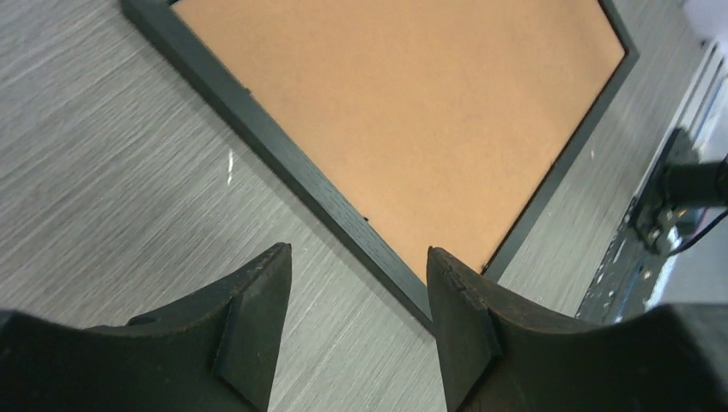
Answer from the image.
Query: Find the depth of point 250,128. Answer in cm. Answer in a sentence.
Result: Point 250,128 appears at a camera distance of 24.7 centimeters.
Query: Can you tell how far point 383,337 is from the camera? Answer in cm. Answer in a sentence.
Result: Relative to the camera, point 383,337 sits at a depth of 30.7 centimeters.
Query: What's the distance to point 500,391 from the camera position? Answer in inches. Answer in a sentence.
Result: From where the picture was taken, point 500,391 is about 2.8 inches away.
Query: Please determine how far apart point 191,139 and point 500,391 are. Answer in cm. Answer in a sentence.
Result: In the real scene, point 191,139 and point 500,391 are separated by 24.1 centimeters, point to point.
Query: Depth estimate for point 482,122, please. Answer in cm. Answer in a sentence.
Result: Point 482,122 has a depth from the camera of 34.4 centimeters.
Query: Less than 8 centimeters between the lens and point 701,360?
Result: Yes.
